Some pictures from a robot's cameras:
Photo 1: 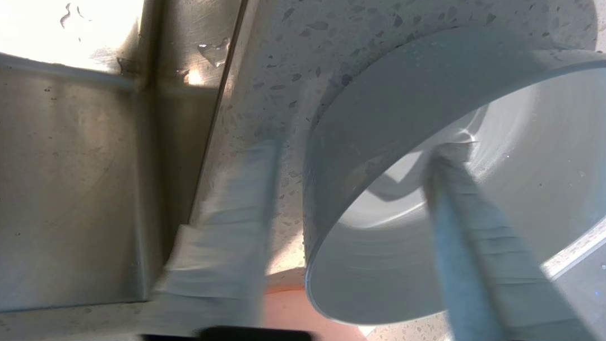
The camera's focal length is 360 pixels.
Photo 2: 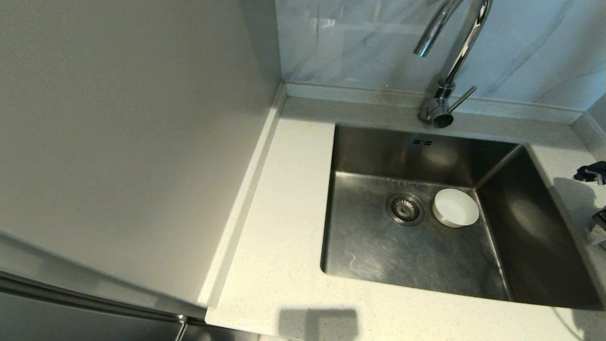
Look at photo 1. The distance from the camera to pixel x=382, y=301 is 15.9 cm.
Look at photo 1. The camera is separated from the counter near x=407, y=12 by 11.5 cm.
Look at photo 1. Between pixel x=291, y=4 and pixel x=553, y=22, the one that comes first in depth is pixel x=291, y=4.
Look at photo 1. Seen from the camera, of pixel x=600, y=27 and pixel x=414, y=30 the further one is pixel x=600, y=27.
